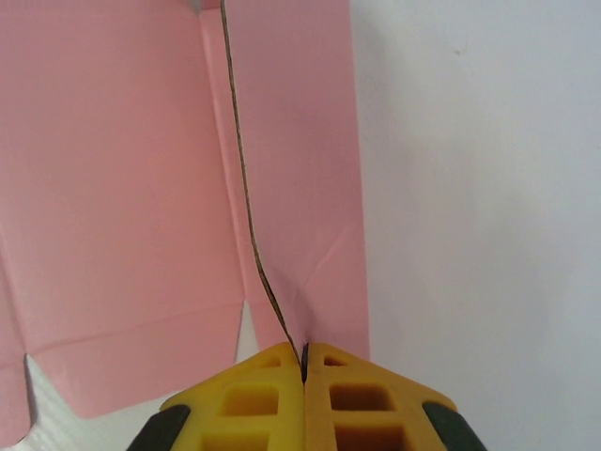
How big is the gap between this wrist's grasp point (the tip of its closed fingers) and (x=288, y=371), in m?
0.019

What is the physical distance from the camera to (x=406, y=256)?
22.6 cm

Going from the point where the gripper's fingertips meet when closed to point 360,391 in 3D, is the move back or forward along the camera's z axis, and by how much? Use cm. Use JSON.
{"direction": "back", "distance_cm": 2.1}

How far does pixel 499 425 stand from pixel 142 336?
9.51 inches

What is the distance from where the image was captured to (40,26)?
14.7 centimetres

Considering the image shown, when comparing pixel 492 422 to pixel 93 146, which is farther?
pixel 492 422

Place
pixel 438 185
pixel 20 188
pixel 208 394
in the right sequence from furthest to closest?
pixel 438 185 → pixel 20 188 → pixel 208 394

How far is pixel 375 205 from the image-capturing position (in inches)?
8.62

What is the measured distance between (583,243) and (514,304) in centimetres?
8.6

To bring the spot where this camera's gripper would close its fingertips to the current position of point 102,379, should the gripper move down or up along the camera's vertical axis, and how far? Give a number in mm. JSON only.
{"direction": "down", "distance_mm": 32}

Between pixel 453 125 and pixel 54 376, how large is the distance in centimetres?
25.7

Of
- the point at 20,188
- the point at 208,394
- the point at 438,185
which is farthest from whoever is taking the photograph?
the point at 438,185

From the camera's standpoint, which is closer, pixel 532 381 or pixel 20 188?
pixel 20 188

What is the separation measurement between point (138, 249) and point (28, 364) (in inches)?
2.46

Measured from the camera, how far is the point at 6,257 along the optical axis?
0.143 meters

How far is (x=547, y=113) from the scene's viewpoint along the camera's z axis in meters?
0.273

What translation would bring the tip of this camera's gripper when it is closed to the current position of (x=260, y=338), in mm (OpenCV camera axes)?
(-21, 20, 86)

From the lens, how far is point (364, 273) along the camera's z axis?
21.5cm

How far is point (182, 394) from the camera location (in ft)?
0.225

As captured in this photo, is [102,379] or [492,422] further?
[492,422]

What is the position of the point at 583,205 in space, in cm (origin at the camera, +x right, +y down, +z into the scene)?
(22.1, -1.5, 28.5)

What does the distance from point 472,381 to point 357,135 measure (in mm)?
179

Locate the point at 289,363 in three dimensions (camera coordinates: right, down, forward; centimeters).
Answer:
(-0.3, 3.0, 8.0)

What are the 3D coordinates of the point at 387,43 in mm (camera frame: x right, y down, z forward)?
(52, -111, 224)

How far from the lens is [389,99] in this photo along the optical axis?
22.4cm

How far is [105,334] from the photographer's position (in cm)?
15.9
